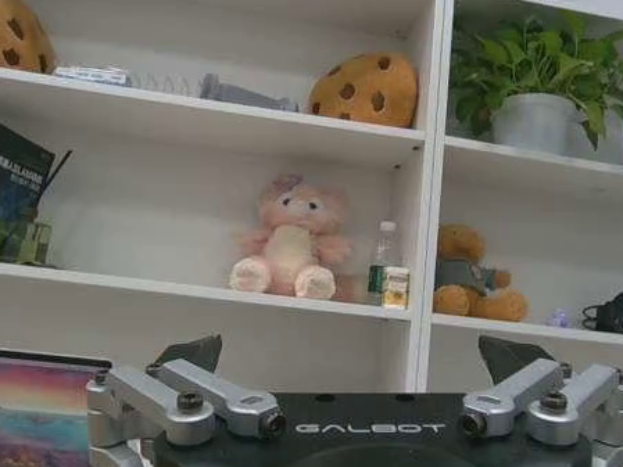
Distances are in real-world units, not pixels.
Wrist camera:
- Kindly provide the distance between the spot at pixel x=269, y=51 and the spot at pixel x=608, y=178.
- 80.5 centimeters
- Let me know the depth of the spot at pixel x=608, y=178.
- 112.0 centimeters
- Tell me the distance between the camera and the spot at pixel x=523, y=24.
- 116.6 centimeters
- How far is the spot at pixel x=523, y=24 to the spot at pixel x=323, y=96?
- 46.5 centimeters
- Tell me how far into the scene the spot at pixel x=269, y=51 sits, measured from the camera.
- 128.4 centimeters
- Give me the depth of the spot at pixel x=576, y=266.
- 130.3 centimeters
- Checking: how far is the spot at pixel x=562, y=237 from my camera right now?
- 130.8 centimeters
